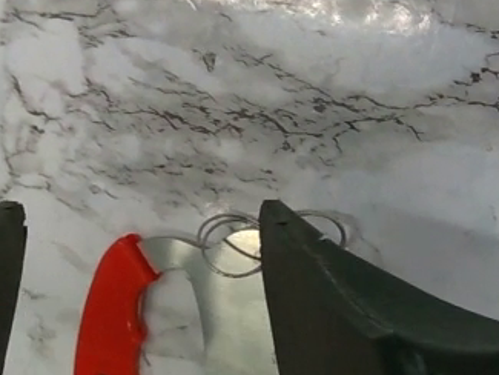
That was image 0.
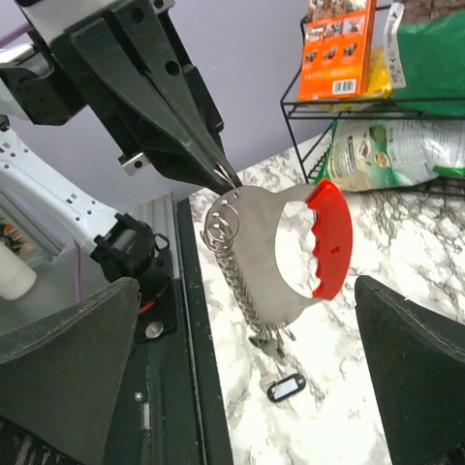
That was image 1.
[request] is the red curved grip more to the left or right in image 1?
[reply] right
